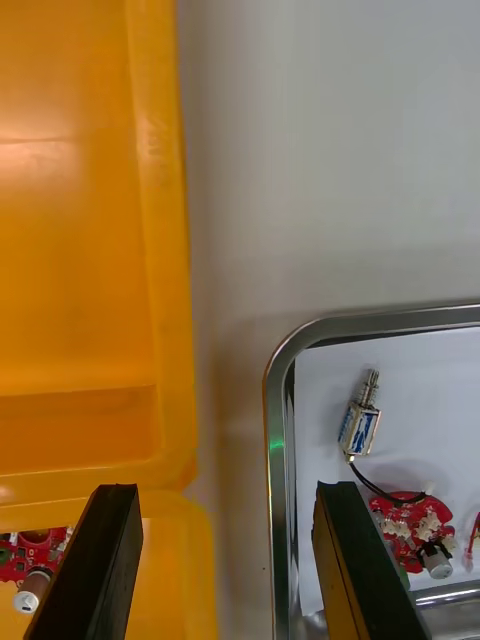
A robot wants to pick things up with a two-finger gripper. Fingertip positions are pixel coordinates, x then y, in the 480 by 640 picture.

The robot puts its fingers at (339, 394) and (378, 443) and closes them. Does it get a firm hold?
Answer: Yes

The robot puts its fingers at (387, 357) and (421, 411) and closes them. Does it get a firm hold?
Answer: No

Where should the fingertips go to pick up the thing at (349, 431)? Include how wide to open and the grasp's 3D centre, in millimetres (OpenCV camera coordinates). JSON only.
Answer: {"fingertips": [[329, 412], [384, 423]], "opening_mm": 39, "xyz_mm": [80, 68, 249]}

